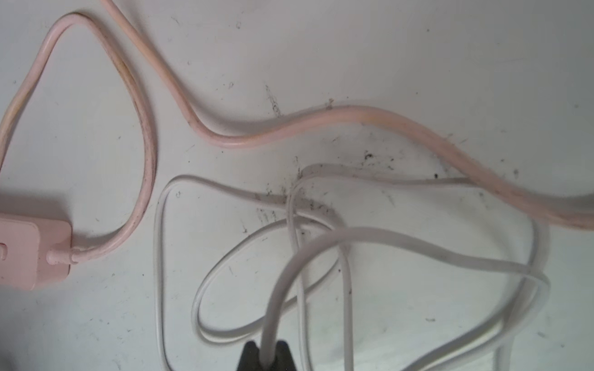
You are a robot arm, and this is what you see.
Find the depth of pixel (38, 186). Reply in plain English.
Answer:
It's roughly 222 mm from the lens.
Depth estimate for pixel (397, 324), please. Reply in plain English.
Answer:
About 165 mm.
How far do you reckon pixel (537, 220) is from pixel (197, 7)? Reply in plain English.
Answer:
Around 220 mm.
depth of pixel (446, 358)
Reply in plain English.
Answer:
Pixel (446, 358) sits about 159 mm away.
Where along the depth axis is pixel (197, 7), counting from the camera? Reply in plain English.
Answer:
It's 196 mm away.
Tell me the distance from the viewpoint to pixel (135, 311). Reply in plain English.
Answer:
200 mm or so.
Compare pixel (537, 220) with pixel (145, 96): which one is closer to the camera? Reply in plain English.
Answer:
Looks like pixel (537, 220).
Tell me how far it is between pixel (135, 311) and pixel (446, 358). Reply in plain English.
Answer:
Just about 188 mm.
